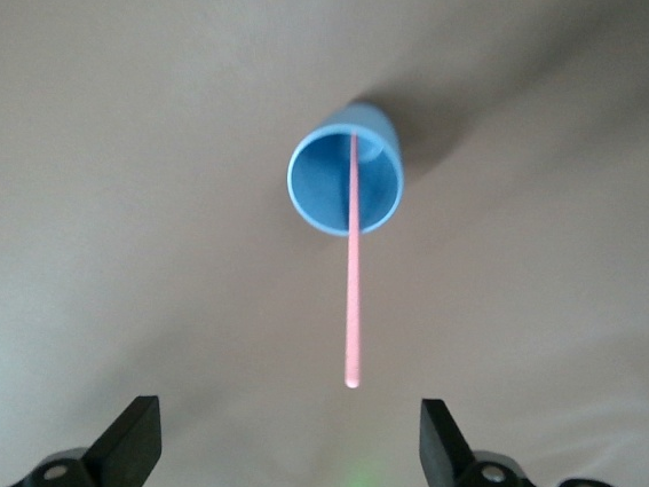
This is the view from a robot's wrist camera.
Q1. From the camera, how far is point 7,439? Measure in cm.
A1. about 74.4 centimeters

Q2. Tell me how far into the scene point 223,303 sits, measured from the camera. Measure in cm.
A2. about 50.5 centimeters

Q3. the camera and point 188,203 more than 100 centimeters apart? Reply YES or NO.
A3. NO

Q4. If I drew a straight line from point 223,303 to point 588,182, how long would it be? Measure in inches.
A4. about 15.1 inches

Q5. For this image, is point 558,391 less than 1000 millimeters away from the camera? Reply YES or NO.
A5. YES

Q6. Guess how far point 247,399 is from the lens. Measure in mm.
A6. about 586 millimeters

